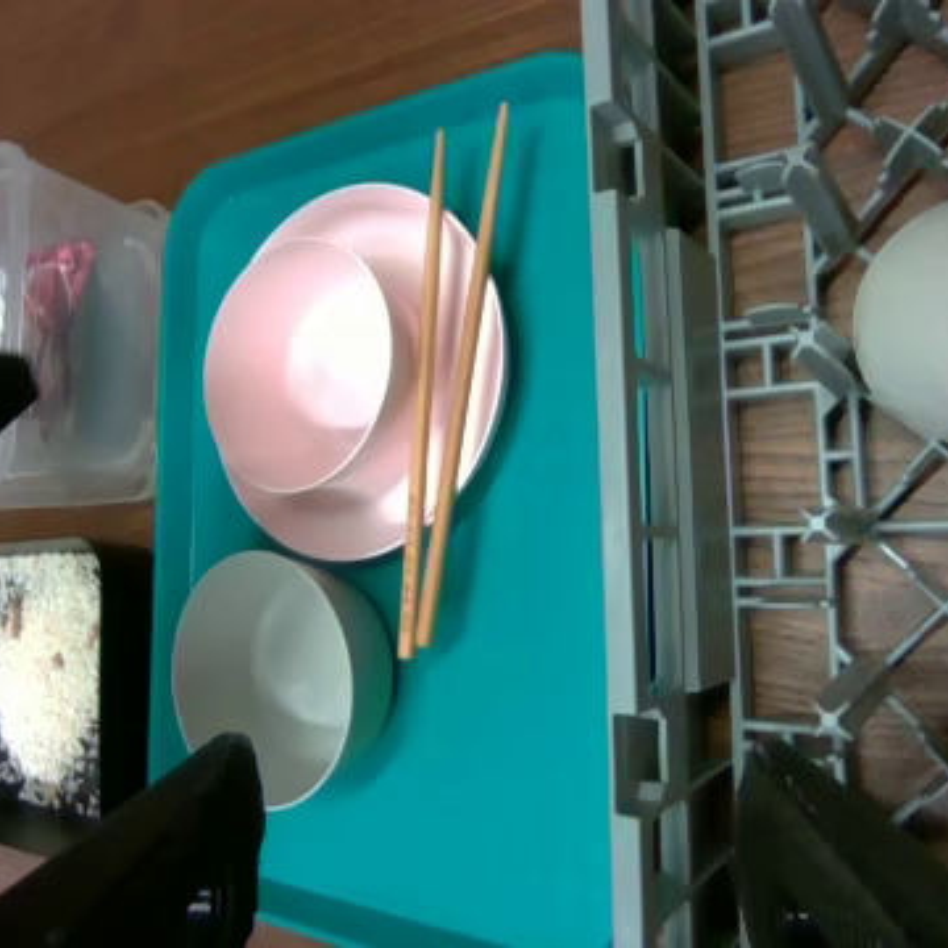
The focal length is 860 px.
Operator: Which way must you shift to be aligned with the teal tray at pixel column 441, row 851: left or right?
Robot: Left.
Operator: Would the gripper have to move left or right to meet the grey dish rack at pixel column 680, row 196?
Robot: Right.
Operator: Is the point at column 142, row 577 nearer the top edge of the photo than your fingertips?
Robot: Yes.
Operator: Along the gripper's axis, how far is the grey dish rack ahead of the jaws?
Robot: Roughly 261 millimeters.
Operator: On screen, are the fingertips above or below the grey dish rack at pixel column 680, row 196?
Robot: Below.
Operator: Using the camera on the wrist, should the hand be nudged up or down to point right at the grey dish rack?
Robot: Up.
